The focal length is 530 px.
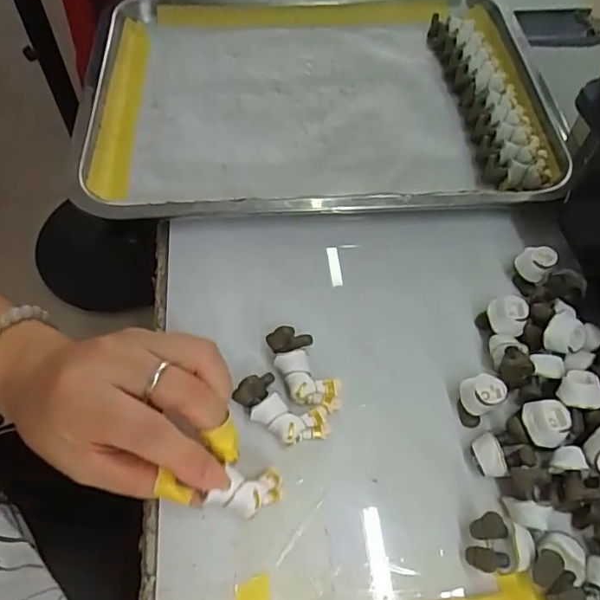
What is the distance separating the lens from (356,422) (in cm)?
28.5

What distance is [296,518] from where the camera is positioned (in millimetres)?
261

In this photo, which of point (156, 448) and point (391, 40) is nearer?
point (156, 448)

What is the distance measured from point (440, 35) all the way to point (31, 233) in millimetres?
1546

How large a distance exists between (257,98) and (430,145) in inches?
5.58

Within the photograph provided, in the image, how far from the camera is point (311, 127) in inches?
15.79

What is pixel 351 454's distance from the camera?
276mm

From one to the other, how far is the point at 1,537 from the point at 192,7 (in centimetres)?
46.2

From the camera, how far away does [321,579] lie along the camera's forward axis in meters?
0.248

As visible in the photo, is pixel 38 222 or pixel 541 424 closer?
pixel 541 424

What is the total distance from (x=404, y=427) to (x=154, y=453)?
5.22 inches

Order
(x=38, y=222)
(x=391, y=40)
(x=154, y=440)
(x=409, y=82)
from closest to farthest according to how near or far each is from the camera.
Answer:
(x=154, y=440) → (x=409, y=82) → (x=391, y=40) → (x=38, y=222)

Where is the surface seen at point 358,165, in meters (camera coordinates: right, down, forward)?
(0.042, -0.097, 0.381)

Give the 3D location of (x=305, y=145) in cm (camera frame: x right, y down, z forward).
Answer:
(0.4, -11.3, 38.8)

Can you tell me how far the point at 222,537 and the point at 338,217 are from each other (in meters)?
0.198

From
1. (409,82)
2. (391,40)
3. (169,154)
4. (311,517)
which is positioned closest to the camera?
(311,517)

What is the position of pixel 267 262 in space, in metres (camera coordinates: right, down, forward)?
(-0.021, -0.024, 0.346)

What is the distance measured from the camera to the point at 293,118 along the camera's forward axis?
0.411 meters

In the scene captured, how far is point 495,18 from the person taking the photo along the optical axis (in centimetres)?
45.1

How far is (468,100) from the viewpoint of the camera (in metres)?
0.394

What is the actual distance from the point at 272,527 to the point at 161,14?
47.1 centimetres

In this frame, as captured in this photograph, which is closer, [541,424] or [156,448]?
[156,448]

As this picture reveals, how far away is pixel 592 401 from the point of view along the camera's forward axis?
26.4 centimetres
